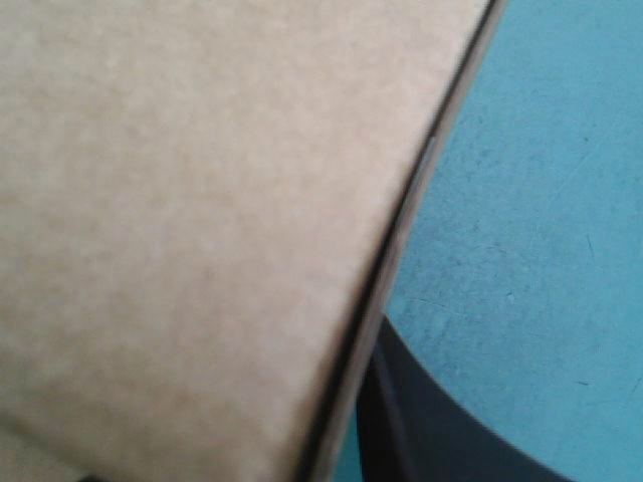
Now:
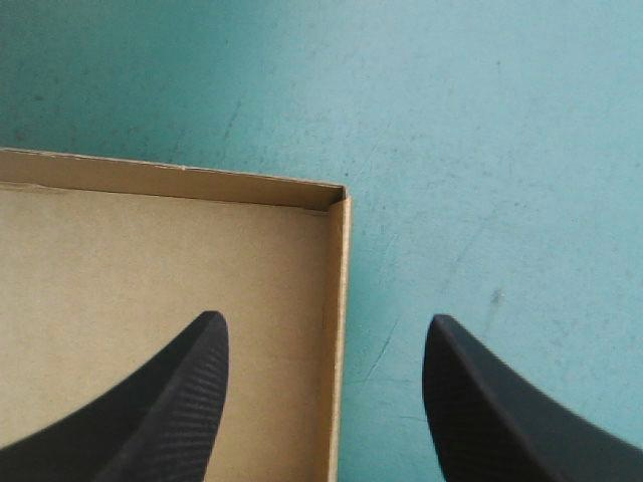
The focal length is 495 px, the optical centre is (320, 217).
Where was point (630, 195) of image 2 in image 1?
out of view
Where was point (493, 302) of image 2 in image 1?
out of view
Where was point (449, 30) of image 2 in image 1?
out of view
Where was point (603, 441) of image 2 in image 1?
on the gripper
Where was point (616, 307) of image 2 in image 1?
out of view
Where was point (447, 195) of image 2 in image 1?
out of view
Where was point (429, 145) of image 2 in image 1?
out of view
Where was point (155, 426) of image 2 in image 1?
on the gripper
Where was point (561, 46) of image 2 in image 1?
out of view
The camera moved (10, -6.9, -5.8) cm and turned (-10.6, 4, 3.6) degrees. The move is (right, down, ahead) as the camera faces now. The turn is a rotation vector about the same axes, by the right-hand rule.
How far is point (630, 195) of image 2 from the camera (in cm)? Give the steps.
In image 1: out of view, so can't triangulate
Estimated depth ~ 30.8 cm
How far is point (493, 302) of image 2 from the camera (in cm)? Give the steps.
In image 1: out of view, so can't triangulate
Estimated depth ~ 30.5 cm
